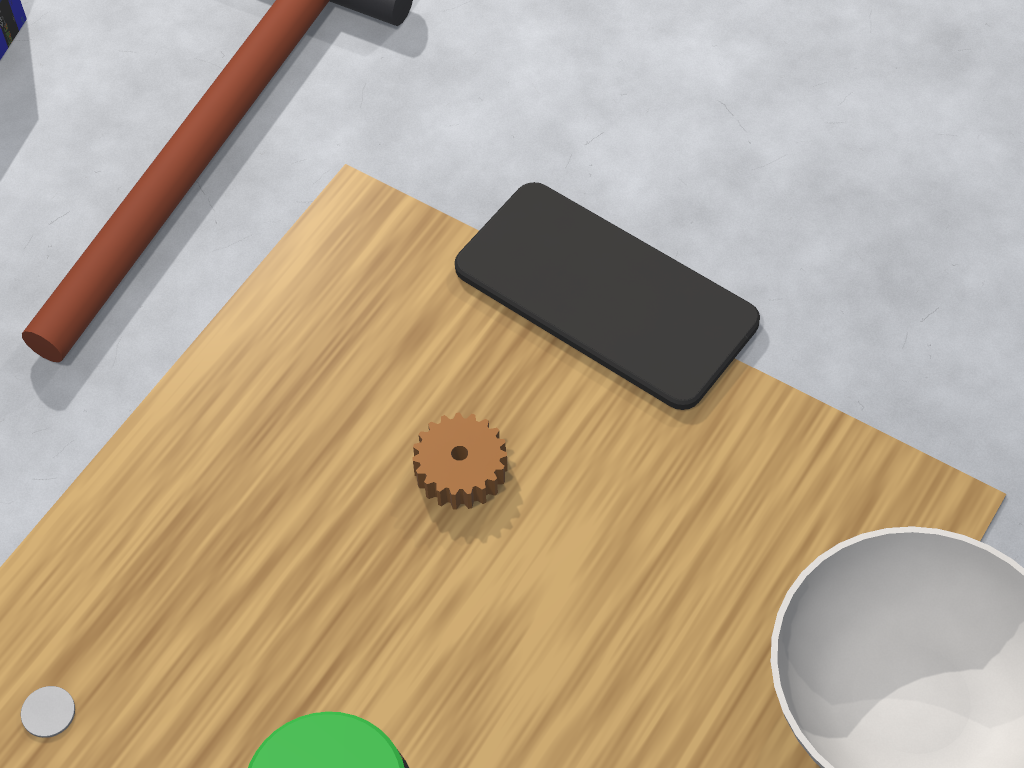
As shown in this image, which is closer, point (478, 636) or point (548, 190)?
point (478, 636)

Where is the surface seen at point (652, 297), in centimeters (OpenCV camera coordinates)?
(7.4, -4.6, 98.6)

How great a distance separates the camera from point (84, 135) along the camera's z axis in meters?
1.065

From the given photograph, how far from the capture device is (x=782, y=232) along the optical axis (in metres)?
1.019

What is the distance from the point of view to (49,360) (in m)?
0.983

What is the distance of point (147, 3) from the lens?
3.670 feet

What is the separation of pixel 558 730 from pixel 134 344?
0.312 m

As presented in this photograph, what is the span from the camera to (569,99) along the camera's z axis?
107.3cm

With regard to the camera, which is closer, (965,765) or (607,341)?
(965,765)

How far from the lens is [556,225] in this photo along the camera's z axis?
1012 mm

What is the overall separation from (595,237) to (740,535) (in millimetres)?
190

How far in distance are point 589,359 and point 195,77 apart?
0.988ft

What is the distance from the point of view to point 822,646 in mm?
876

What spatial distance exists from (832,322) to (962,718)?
9.00 inches

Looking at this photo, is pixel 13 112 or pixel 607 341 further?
pixel 13 112

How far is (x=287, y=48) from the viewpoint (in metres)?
1.077

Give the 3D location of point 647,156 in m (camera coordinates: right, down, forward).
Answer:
(0.076, -0.128, 1.049)
